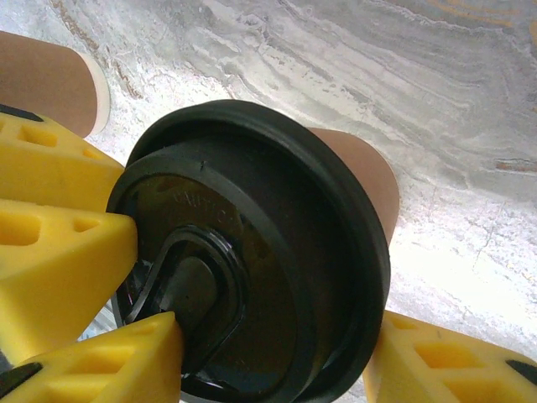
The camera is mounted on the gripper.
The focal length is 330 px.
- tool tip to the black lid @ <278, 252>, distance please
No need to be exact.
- 4 centimeters.
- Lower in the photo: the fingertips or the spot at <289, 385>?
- The spot at <289, 385>.
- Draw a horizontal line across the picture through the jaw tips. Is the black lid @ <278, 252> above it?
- Yes.
